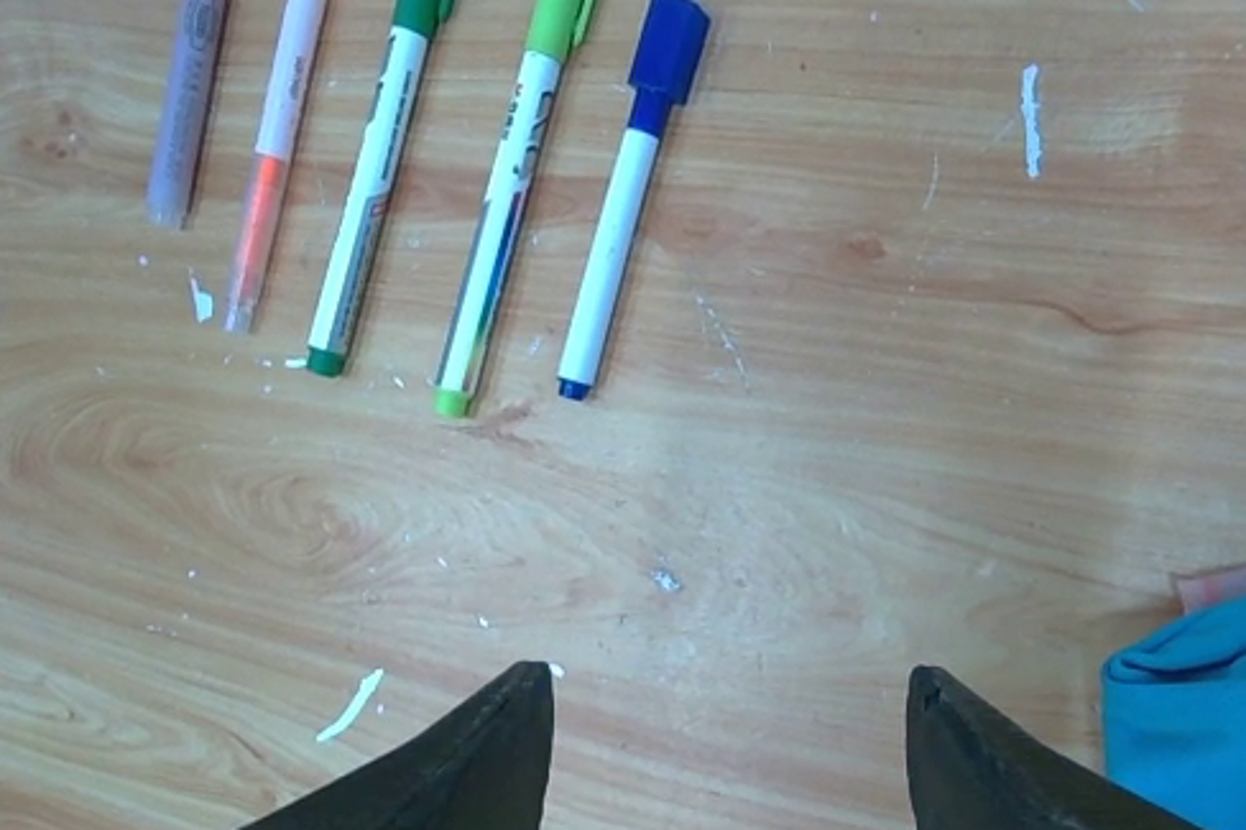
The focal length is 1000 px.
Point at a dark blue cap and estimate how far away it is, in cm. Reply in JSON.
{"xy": [677, 26], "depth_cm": 24.7}
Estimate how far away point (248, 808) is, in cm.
31.7
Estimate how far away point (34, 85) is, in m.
0.330
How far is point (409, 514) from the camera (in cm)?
29.3
